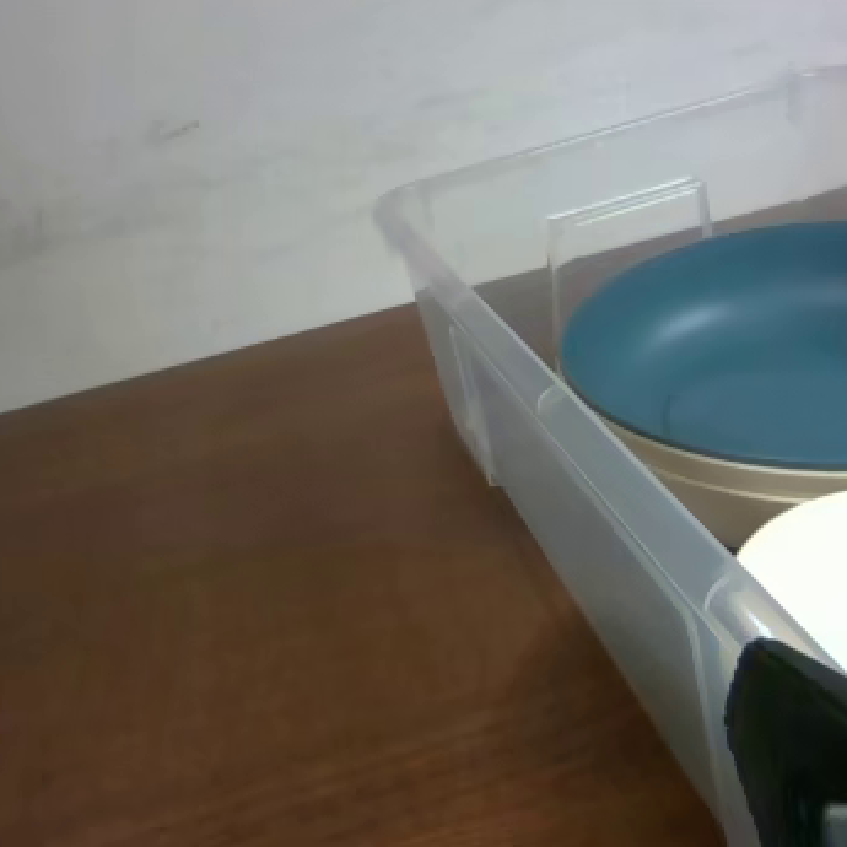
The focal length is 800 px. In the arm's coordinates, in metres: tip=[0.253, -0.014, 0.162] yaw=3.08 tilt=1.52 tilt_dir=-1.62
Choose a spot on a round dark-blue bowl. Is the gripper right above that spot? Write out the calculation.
Round dark-blue bowl: at (843, 344)
Where the gripper would land: below the picture
Gap right in the picture ≈ 0.210 m
Gap up in the picture ≈ 0.284 m
Picture right, in the arm's axes = (cos(yaw), sin(yaw)) = (cos(3.08), sin(3.08)) = (-0.998, 0.062)
Picture up, in the arm's axes = (-sin(yaw), cos(yaw)) = (-0.062, -0.998)
Move = gap right * picture right + gap up * picture up = 0.210 * (-0.998, 0.062) + 0.284 * (-0.062, -0.998) = (-0.227, -0.270) m
Goal = tip + move = (0.253, -0.014) + (-0.227, -0.270) = (0.026, -0.284) m
Length of the move = sqrt((-0.227)^2 + (-0.270)^2) = 0.353 m
Lined up (within 0.02 m)? 0.353 >= 0.02, so no
